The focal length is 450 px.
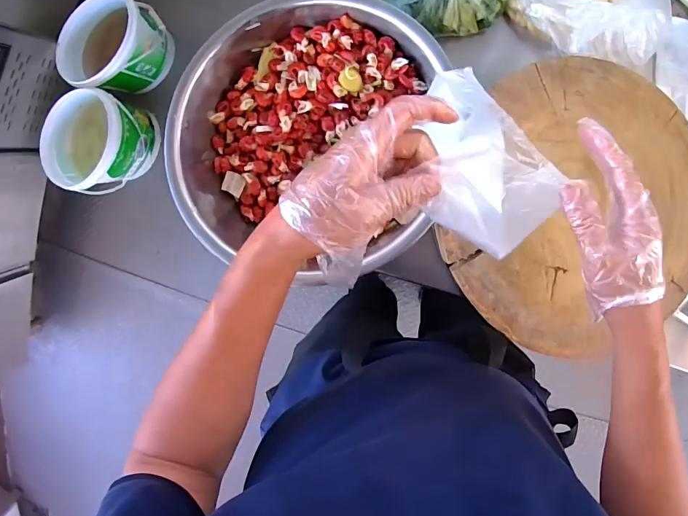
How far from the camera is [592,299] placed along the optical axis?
11.52 inches

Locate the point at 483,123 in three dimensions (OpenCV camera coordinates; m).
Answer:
(0.109, -0.111, 0.341)

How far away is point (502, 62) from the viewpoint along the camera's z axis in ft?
2.239

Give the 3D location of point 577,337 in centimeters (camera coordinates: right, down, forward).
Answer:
(32.1, 10.5, 55.3)

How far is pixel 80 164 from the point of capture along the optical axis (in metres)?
1.269

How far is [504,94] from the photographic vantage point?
52.0cm

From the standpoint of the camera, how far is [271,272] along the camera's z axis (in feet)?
1.041

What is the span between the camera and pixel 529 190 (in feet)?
1.241

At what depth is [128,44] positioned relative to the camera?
42.63 inches

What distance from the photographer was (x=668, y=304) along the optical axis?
52.3cm

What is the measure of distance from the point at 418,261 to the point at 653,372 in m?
0.501

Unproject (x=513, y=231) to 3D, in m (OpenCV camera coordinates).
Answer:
(0.138, -0.024, 0.352)

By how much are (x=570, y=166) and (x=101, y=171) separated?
1173mm

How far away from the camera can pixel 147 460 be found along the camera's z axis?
1.000 ft
